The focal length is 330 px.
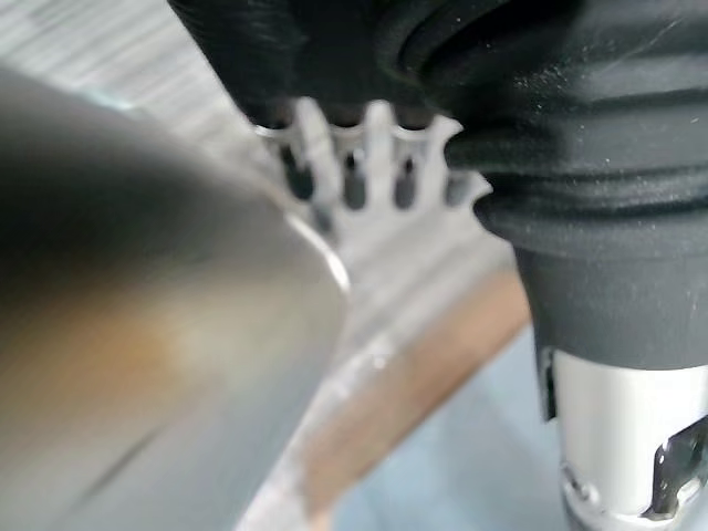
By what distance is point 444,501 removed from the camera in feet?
1.213

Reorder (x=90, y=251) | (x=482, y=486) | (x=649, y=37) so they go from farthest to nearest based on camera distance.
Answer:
(x=482, y=486) > (x=90, y=251) > (x=649, y=37)

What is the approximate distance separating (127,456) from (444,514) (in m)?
0.360

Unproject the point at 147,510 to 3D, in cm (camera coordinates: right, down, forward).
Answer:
(-7.4, 8.1, 11.4)

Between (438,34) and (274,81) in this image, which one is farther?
(274,81)

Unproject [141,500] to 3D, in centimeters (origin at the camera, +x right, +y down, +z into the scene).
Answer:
(-7.5, 7.5, 11.2)

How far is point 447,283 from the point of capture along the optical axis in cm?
66.3

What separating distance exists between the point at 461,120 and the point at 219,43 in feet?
0.179

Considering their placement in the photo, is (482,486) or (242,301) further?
(482,486)

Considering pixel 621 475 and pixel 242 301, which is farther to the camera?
pixel 242 301

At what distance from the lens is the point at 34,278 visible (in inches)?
3.39

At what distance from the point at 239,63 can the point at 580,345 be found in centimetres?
10.0

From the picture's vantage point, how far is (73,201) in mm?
98

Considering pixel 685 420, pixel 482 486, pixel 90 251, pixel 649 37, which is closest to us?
pixel 649 37

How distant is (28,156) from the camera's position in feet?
0.311

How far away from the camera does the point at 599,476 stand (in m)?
0.079

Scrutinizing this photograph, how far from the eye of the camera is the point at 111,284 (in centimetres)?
9.7

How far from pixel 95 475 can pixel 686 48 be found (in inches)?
6.29

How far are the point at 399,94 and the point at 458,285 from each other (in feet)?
2.025

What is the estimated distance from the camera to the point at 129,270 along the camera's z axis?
0.102 m

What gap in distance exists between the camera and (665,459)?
71mm

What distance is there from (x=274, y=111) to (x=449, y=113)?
67 mm

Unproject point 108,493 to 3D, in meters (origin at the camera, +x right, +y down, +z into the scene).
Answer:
(-0.078, 0.067, 0.102)
